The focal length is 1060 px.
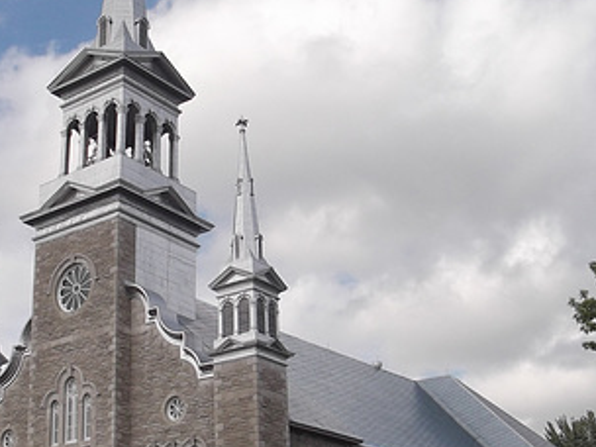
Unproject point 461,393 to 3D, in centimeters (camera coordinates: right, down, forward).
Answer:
(802, 840, 5296)

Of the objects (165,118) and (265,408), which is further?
(165,118)

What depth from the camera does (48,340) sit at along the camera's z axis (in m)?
37.7

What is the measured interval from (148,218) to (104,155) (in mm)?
3002

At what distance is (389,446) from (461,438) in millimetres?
9757

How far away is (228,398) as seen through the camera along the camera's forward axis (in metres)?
32.4

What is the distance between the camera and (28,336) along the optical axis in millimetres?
39302

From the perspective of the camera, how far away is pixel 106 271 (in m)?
36.6

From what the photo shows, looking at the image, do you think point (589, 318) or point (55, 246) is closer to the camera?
point (589, 318)

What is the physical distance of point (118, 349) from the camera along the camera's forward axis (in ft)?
115

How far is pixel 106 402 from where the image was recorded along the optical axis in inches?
1371

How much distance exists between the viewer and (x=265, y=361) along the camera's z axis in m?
32.6

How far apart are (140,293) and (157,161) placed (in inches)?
258

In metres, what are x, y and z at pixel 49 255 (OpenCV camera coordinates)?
(-9.28, 1.18, 38.85)

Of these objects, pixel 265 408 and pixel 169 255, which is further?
pixel 169 255

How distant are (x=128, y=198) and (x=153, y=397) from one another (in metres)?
7.36

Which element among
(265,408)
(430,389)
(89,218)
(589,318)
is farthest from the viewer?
(430,389)

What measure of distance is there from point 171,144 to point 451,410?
67.7 feet

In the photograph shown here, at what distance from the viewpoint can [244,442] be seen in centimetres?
3154

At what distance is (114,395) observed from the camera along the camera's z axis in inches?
1361

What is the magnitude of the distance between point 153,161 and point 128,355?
8437 millimetres

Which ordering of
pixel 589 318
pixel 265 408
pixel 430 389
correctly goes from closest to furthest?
pixel 589 318, pixel 265 408, pixel 430 389

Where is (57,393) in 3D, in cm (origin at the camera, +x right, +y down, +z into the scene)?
(-853, 602, 3664)
